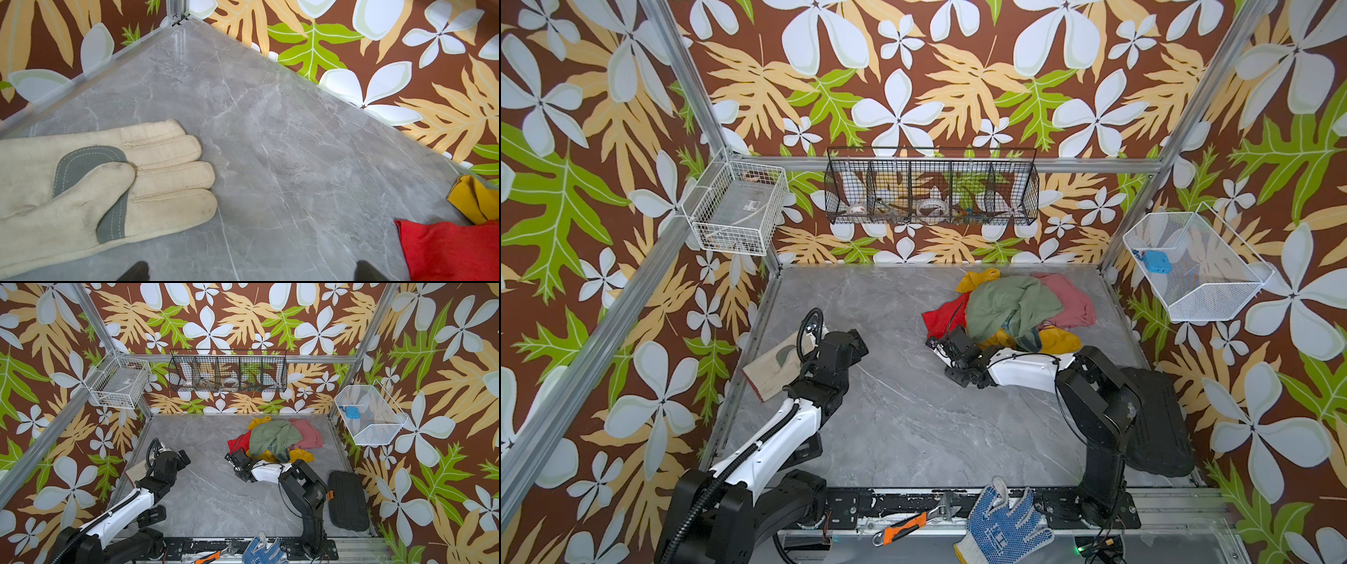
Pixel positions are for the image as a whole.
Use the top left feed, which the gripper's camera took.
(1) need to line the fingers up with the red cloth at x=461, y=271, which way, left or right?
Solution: Right
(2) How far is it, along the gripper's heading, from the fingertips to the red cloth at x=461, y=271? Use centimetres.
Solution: Roughly 11.0 cm
